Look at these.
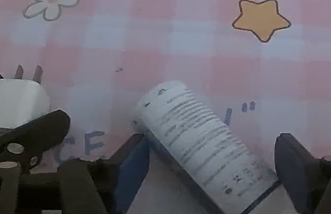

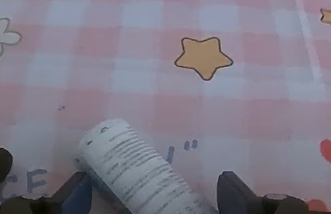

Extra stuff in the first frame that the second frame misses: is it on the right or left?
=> Left
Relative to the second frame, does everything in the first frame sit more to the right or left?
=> Right
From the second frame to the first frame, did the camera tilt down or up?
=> Down
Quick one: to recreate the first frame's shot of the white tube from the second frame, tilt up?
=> No
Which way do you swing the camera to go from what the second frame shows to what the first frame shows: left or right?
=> Left
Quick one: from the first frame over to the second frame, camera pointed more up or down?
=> Up
